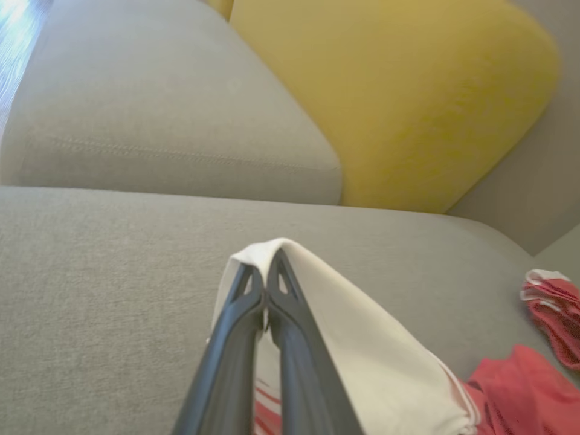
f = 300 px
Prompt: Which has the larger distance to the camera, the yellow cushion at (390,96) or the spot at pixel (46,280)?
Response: The yellow cushion at (390,96)

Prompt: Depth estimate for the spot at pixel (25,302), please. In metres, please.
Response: Approx. 0.161 m

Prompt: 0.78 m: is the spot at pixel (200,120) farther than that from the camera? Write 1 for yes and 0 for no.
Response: 0

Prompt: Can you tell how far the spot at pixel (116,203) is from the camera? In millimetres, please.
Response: Approx. 261 mm

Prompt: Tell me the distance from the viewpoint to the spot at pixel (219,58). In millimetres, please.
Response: Approx. 692 mm

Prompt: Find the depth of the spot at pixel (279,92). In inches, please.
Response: Approx. 28.7 in

